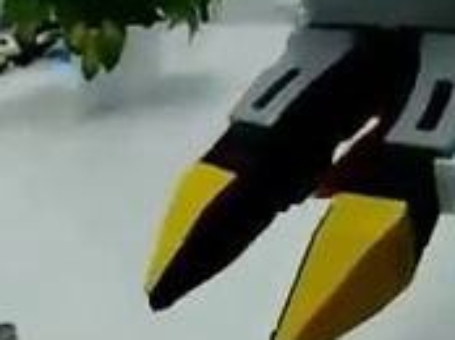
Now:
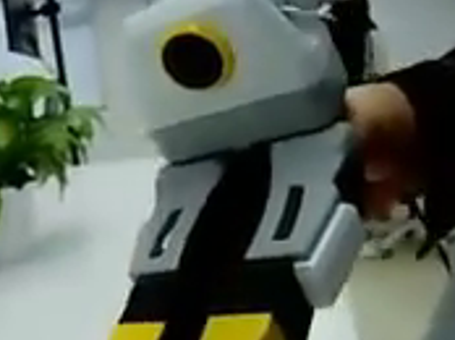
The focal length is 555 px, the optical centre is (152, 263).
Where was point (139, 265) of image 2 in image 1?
moved
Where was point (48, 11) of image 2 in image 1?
out of view
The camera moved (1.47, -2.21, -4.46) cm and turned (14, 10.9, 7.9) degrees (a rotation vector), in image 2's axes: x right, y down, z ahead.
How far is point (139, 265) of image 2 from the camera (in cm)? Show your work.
In image 1: it moved, so can't triangulate
Depth by eye ≈ 19.9 cm
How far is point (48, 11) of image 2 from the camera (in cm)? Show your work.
In image 1: out of view, so can't triangulate
Depth by eye ≈ 217.6 cm
